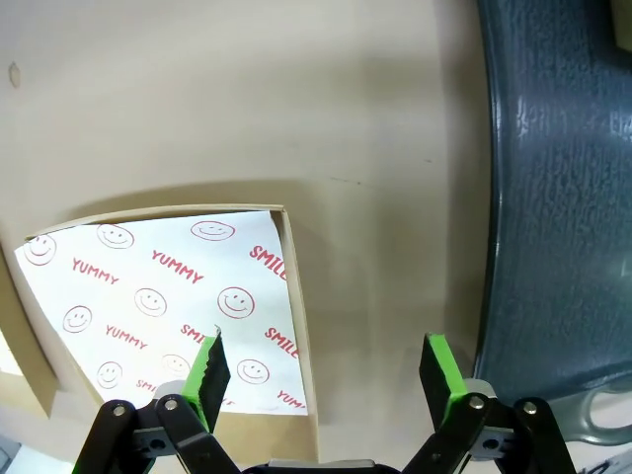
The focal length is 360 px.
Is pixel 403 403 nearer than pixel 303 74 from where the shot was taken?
No

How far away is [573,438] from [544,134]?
0.179 metres

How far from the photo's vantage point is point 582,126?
117 mm

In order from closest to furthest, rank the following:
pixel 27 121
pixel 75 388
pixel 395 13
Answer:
pixel 395 13 < pixel 27 121 < pixel 75 388

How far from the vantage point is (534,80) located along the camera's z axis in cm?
11.3

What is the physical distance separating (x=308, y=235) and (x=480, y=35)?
0.110 meters

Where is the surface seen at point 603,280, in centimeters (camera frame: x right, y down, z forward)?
(14.3, 1.8, 14.1)

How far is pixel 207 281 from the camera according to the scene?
15.8 centimetres

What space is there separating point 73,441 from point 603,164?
432 mm

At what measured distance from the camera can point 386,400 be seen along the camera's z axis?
18.2 centimetres

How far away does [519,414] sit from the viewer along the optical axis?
8.1cm

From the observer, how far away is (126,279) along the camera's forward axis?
0.156 metres

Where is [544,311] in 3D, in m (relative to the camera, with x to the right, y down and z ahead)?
(0.109, 0.032, 0.149)

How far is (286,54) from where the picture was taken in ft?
0.403

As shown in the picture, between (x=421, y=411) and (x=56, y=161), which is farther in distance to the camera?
(x=421, y=411)

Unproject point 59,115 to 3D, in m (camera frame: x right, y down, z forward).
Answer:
(-0.127, -0.063, 0.134)

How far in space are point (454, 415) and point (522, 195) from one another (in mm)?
94

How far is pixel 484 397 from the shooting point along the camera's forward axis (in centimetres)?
9.0

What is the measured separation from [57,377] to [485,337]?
0.286 m

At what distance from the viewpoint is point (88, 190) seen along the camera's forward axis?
14.8 centimetres

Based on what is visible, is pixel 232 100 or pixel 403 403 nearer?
pixel 232 100

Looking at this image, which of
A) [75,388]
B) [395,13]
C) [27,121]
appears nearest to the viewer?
[395,13]

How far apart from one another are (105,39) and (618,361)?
330 mm
